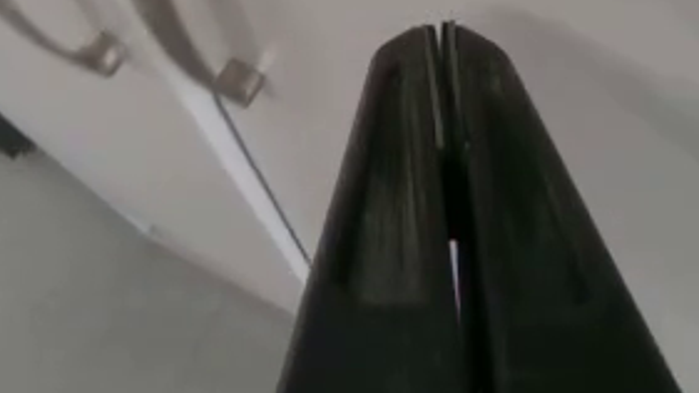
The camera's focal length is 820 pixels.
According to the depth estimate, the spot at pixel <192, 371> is 91.5 cm from the camera.
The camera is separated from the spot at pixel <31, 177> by 101.9 cm.
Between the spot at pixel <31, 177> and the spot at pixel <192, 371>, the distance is 32.4 cm.
